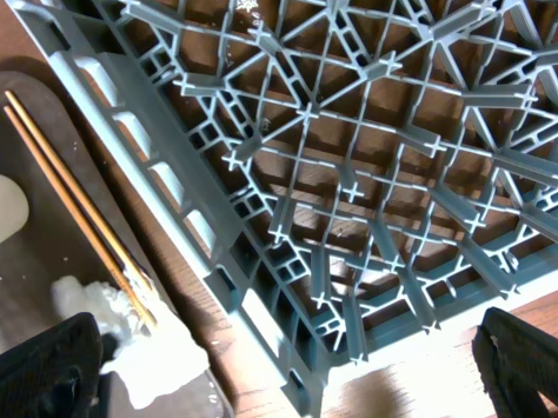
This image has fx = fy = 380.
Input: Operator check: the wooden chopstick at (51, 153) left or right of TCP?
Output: left
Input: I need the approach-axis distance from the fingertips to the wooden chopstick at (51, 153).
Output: 246 mm
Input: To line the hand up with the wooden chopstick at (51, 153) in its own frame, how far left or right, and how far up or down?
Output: left by 203 mm and down by 26 mm
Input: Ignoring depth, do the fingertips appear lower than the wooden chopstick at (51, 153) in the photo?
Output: yes
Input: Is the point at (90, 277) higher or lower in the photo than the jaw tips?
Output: higher
